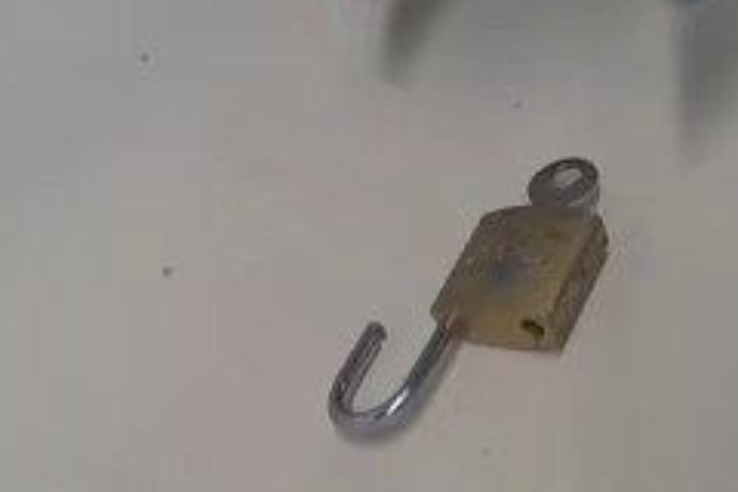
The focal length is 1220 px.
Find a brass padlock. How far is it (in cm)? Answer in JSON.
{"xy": [515, 290], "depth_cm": 19.6}
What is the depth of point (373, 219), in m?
0.231
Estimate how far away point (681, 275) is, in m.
0.194
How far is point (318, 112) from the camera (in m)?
0.256
